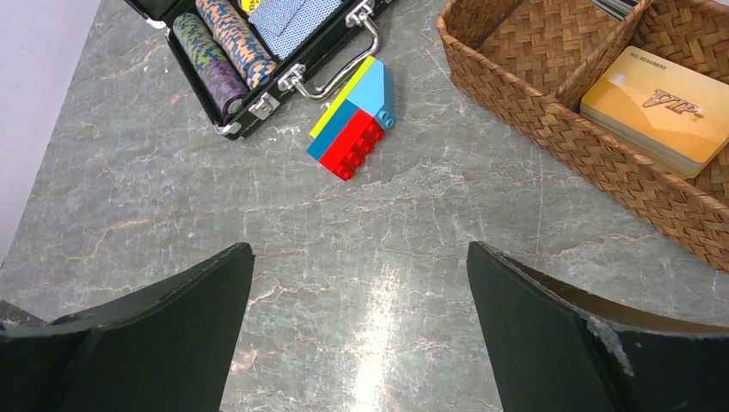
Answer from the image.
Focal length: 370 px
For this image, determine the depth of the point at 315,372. Estimated at 13.3 in.
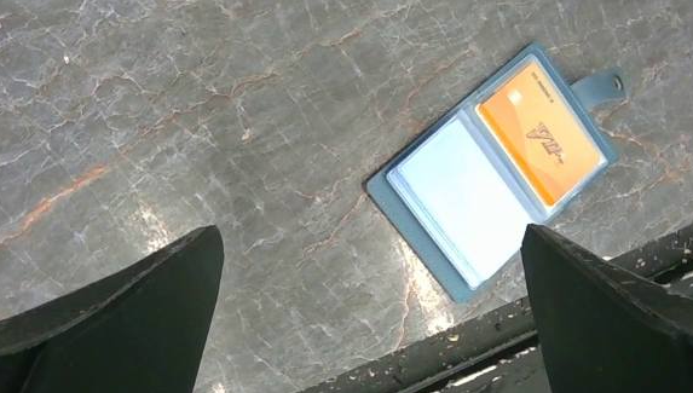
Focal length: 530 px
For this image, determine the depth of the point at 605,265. Estimated at 4.2 in.
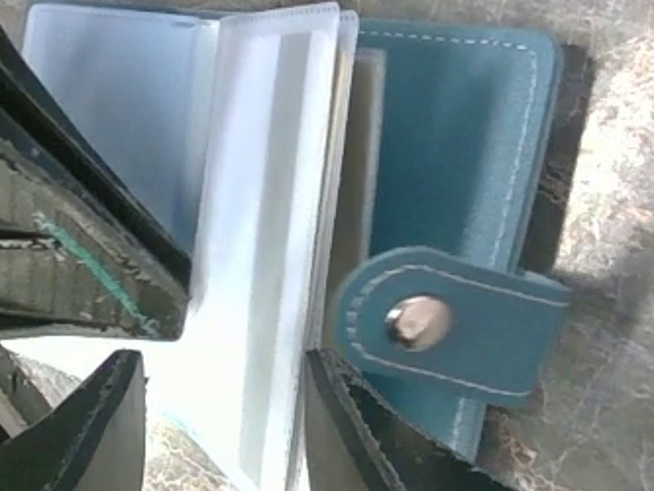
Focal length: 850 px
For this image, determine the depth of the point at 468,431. Estimated at 6.4 in.
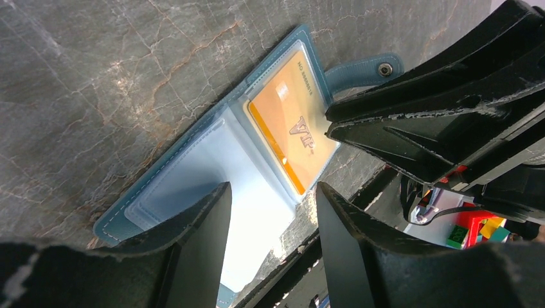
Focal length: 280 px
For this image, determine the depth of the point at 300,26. Estimated at 6.7 in.
